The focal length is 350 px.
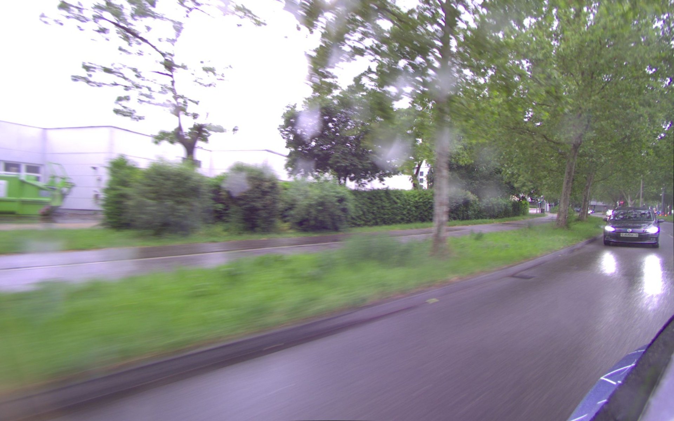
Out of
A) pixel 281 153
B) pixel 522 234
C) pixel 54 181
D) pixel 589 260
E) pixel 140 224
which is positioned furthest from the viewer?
pixel 281 153

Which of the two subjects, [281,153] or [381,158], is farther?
[281,153]

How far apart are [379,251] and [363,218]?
45.0 feet

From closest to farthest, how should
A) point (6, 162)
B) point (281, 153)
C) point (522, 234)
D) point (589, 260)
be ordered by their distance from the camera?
point (589, 260) < point (522, 234) < point (6, 162) < point (281, 153)

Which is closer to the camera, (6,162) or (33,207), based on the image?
(33,207)

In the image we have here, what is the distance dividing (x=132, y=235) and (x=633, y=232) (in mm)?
19241

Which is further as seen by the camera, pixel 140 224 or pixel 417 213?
pixel 417 213

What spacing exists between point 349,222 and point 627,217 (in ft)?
38.6

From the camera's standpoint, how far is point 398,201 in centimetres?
2414

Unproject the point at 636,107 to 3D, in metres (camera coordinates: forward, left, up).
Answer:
(14.23, -12.43, 3.90)

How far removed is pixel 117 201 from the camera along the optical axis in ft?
43.1

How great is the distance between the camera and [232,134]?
17666 mm

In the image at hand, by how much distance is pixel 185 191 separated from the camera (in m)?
12.0

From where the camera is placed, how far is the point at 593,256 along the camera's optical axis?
1098 centimetres

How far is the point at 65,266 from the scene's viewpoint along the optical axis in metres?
7.37

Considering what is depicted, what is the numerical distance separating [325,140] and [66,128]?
18506 millimetres

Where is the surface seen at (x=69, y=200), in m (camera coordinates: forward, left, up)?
(24.36, 18.38, 0.42)

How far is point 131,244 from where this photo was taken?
10220 millimetres

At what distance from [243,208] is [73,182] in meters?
18.2

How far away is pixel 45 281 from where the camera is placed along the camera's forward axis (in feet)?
18.3

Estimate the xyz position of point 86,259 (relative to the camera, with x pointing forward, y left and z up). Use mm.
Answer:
(8191, 5776, -1203)

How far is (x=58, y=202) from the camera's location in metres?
21.3

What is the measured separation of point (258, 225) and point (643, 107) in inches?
648
